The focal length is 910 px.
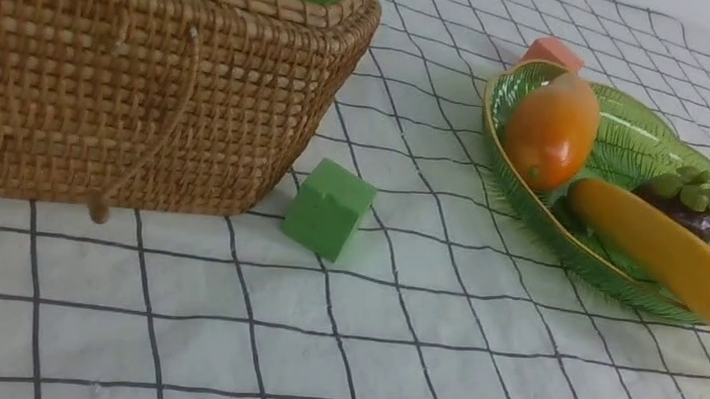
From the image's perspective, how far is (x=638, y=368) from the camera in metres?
0.574

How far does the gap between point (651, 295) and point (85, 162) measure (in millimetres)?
360

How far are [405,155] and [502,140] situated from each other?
0.069m

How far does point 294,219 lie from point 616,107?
34.5 cm

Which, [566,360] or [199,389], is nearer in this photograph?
[199,389]

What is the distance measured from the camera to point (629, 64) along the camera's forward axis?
36.94 inches

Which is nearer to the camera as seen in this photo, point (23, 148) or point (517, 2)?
point (23, 148)

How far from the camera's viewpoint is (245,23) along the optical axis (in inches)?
15.87

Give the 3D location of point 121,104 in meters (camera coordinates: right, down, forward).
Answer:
(-0.103, -0.042, 0.407)

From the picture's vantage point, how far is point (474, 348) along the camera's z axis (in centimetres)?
50.8

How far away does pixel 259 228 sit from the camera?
1.604 feet

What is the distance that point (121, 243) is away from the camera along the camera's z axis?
0.434 metres

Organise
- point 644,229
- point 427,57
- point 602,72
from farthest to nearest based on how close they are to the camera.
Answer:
1. point 602,72
2. point 427,57
3. point 644,229

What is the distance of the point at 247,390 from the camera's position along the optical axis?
0.406 m

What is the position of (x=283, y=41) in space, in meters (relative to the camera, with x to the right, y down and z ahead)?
(-0.032, -0.071, 0.416)

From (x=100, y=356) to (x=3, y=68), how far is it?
124mm

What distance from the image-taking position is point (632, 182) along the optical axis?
73.3 centimetres

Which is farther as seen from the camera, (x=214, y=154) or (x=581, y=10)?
(x=581, y=10)

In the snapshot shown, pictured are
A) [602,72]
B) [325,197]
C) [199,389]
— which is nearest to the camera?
[199,389]

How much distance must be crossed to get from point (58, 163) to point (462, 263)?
25.2 centimetres

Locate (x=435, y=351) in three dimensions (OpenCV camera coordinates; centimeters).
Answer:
(4.4, 8.2, 49.0)

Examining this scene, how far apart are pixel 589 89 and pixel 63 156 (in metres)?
0.384

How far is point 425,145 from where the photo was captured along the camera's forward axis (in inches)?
25.07
